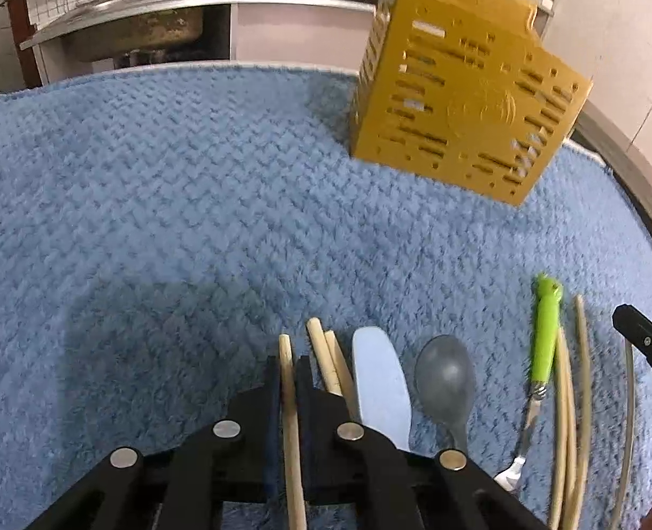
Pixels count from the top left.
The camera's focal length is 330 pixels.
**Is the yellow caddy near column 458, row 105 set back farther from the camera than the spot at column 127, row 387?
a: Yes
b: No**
a: Yes

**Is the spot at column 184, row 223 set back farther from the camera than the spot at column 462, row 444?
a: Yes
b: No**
a: Yes

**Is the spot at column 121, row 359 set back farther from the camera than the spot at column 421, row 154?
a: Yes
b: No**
b: No

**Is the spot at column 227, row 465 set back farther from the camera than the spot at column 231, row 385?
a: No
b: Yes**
a: No

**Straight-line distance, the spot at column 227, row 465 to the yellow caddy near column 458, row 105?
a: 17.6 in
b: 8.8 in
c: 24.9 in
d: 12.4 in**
b: 8.8 in

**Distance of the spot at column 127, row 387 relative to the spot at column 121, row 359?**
0.5 in

